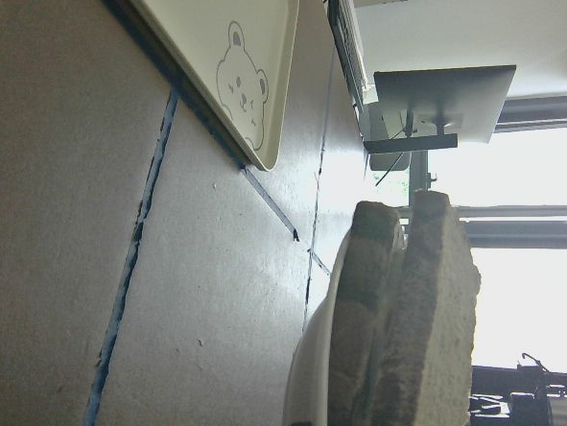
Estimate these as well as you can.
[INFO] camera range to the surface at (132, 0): 10.2 in
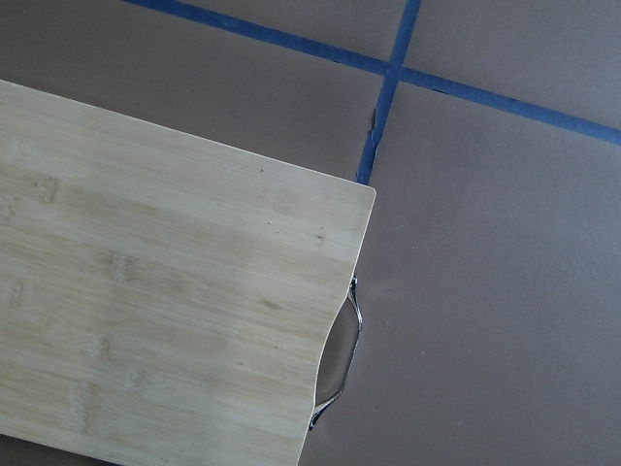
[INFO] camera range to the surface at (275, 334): 12.7 in
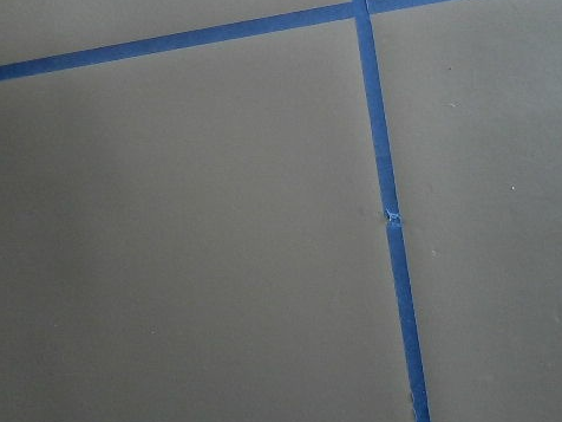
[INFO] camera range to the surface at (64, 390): 15.5 in
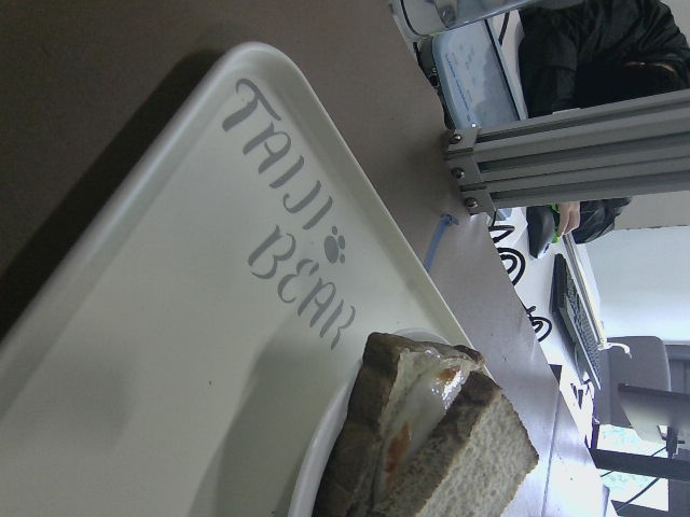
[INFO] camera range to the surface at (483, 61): 28.2 in
